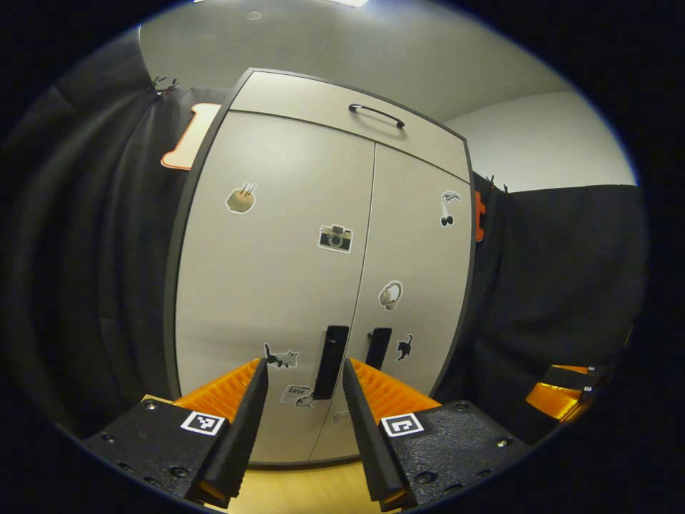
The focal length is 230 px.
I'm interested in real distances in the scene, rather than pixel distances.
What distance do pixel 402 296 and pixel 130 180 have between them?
0.800 meters

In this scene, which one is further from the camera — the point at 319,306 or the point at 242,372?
the point at 319,306

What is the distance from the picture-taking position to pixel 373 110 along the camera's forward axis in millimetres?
320

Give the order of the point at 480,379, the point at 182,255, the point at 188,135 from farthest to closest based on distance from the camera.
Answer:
the point at 480,379 → the point at 188,135 → the point at 182,255

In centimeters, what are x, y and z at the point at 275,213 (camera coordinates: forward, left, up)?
(26.4, 8.1, 6.1)

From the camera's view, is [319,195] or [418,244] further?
[418,244]

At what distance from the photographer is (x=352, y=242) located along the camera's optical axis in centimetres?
30.0

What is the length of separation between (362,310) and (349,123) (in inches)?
12.74

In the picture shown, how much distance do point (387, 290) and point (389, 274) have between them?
0.087ft

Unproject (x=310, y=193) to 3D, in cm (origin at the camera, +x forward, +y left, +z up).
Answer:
(28.1, 3.9, 9.4)

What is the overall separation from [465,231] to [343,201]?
257mm

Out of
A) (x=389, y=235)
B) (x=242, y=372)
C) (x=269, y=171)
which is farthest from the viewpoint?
(x=389, y=235)

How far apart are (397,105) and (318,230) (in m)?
0.352

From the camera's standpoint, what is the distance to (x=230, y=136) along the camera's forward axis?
242mm

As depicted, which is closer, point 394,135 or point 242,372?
point 242,372

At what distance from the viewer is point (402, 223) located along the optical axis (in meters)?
0.333

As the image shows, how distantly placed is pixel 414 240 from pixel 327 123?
24.2 centimetres

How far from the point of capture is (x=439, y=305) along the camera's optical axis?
0.361 meters

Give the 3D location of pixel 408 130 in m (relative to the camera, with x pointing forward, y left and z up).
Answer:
(0.354, -0.132, 0.263)

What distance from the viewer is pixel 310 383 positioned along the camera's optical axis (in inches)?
11.01

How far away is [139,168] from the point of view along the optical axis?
0.443 meters

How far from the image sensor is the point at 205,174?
0.230 meters

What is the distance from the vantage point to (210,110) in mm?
526
